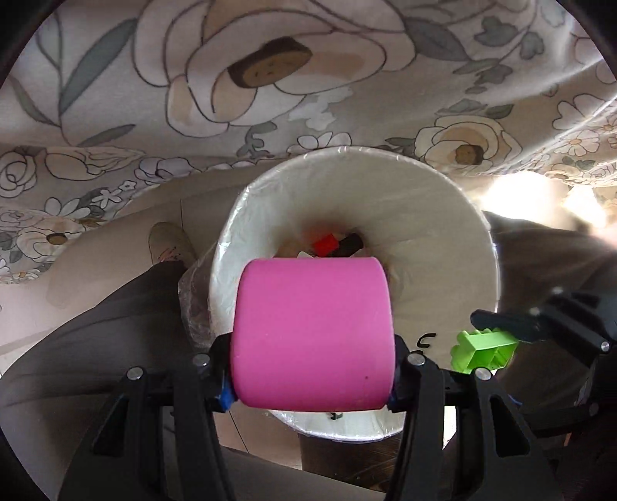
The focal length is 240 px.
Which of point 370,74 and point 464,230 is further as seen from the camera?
point 464,230

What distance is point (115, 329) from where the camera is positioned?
146 mm

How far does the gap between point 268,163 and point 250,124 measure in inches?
2.89

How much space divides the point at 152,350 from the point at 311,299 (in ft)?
0.575

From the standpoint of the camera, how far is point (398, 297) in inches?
13.57

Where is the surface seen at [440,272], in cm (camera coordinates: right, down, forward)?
(15.3, 1.9, 24.9)

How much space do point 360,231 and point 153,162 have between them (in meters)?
0.342

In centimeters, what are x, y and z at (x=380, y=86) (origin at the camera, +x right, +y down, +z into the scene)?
(2.9, -7.0, 7.6)

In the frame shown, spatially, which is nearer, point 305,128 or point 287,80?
point 287,80

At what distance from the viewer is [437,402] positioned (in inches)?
2.13

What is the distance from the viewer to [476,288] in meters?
0.196

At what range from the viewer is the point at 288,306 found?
75mm

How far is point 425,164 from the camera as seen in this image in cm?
16.0

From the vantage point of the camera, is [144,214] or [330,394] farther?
[144,214]

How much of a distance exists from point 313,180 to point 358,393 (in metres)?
0.169

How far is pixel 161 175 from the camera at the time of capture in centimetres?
13.4

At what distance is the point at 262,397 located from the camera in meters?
0.066
